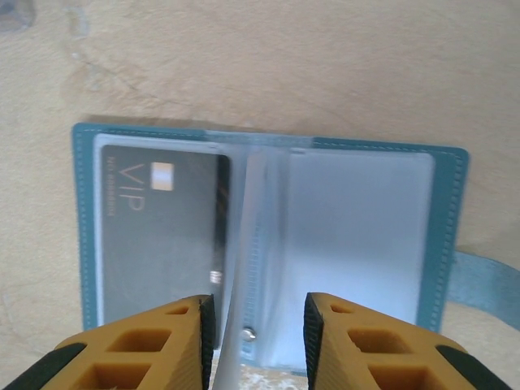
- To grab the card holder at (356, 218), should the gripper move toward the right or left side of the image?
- Right.
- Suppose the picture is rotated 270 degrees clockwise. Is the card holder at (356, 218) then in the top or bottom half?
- Top.
